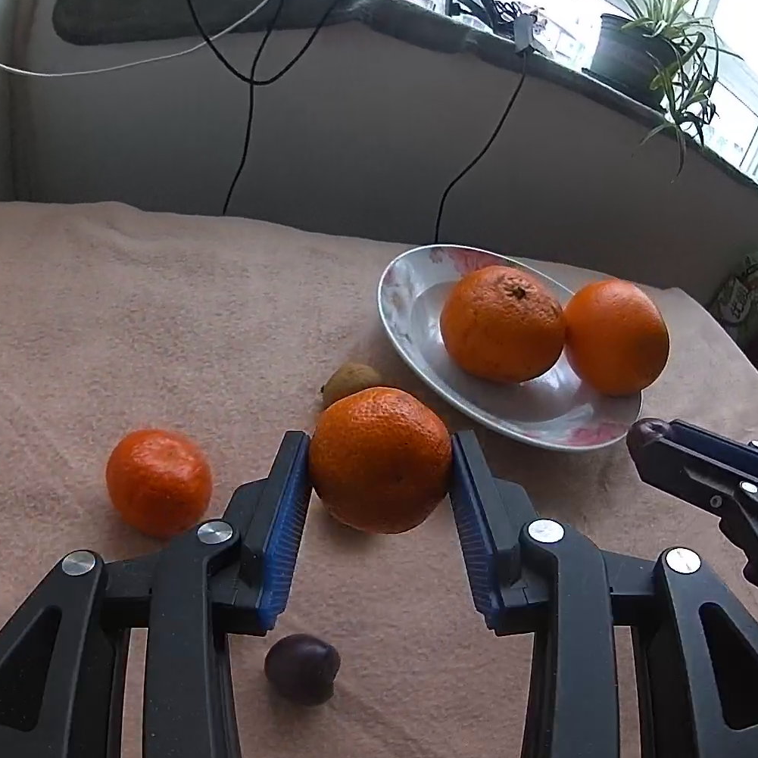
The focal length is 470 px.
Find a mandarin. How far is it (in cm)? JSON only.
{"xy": [380, 461], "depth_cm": 10.0}
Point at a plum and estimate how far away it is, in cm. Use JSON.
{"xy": [303, 669], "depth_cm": 11.1}
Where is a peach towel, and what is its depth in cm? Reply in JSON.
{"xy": [11, 313], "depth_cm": 20.2}
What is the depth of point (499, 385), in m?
0.26
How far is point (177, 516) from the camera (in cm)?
14.0
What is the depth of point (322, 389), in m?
0.22
